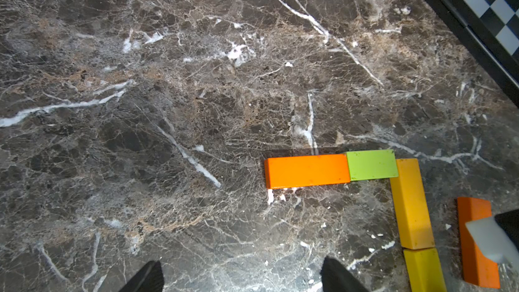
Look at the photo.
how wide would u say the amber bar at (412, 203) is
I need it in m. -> 0.034
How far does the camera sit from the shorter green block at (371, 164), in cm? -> 22.8
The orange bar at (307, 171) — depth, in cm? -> 21.5
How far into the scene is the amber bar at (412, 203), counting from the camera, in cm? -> 22.9
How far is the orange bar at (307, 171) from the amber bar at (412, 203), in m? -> 0.125
